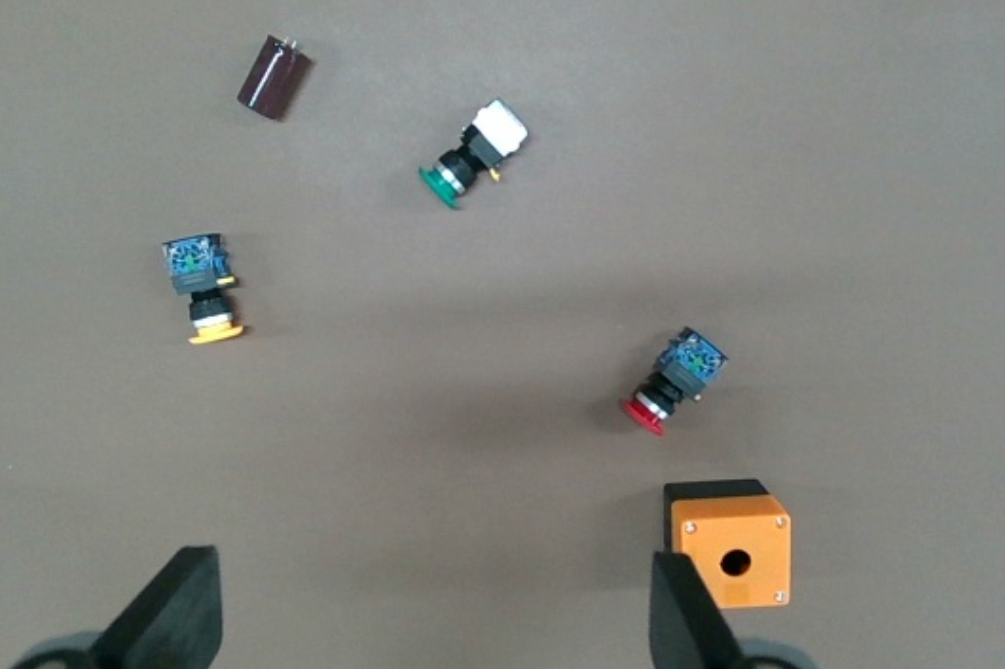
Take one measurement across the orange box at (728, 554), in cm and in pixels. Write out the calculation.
Physical size: about 9.0 cm
Edge pixels: (728, 482), (728, 607)
Size in the image = 607 - 482 = 125 px
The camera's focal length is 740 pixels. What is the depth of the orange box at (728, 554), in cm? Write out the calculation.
Depth = focal length * physical size / size in the image = 740 * 9.0 / 125 = 53.3 cm
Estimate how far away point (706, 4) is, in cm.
51.3
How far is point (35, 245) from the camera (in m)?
0.56
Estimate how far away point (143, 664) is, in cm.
11.7
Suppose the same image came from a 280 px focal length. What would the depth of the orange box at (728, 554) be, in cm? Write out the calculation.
Depth = focal length * physical size / size in the image = 280 * 9.0 / 125 = 20.2 cm
